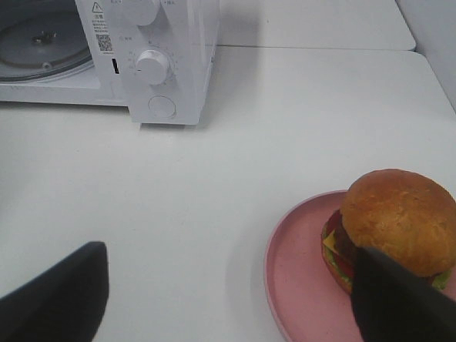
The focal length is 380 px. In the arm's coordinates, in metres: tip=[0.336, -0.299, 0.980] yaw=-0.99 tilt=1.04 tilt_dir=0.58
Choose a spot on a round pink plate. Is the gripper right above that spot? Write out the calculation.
Round pink plate: at (296, 263)
Going straight down, the gripper lands: below the picture
Offset right in the picture ≈ 0.065 m
Offset up in the picture ≈ 0.110 m
Picture right, in the arm's axes = (cos(yaw), sin(yaw)) = (cos(-0.99), sin(-0.99)) = (0.549, -0.836)
Picture up, in the arm's axes = (-sin(yaw), cos(yaw)) = (0.836, 0.549)
Move = offset right × picture right + offset up × picture up = 0.065 × (0.549, -0.836) + 0.110 × (0.836, 0.549) = (0.128, 0.006) m
New position = tip + move = (0.336, -0.299) + (0.128, 0.006) = (0.464, -0.293) m
Distance to move = √(0.128² + 0.006²) = 0.128 m
Lined up (within 0.02 m)? 0.128 ≥ 0.02, so no
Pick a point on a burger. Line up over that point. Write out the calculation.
Burger: at (400, 219)
Going straight down, the gripper lands: below the picture
Offset right in the picture ≈ 0.116 m
Offset up in the picture ≈ 0.087 m
Picture right, in the arm's axes = (cos(yaw), sin(yaw)) = (cos(-0.99), sin(-0.99)) = (0.549, -0.836)
Picture up, in the arm's axes = (-sin(yaw), cos(yaw)) = (0.836, 0.549)
Move = offset right × picture right + offset up × picture up = 0.116 × (0.549, -0.836) + 0.087 × (0.836, 0.549) = (0.136, -0.049) m
New position = tip + move = (0.336, -0.299) + (0.136, -0.049) = (0.472, -0.348) m
Distance to move = √(0.136² + (-0.049)²) = 0.145 m
Lined up before moving (within 0.02 m)? 0.145 ≥ 0.02, so no
